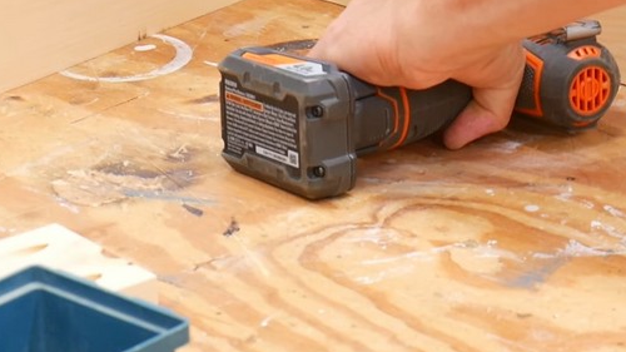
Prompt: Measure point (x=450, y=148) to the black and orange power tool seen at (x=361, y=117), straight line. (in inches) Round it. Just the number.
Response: 3

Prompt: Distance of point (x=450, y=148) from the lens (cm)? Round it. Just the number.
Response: 125

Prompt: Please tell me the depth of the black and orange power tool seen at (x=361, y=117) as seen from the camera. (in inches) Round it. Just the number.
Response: 47

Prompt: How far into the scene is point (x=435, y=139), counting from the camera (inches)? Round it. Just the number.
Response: 50

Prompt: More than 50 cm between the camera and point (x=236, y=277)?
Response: yes

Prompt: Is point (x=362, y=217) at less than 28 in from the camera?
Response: no

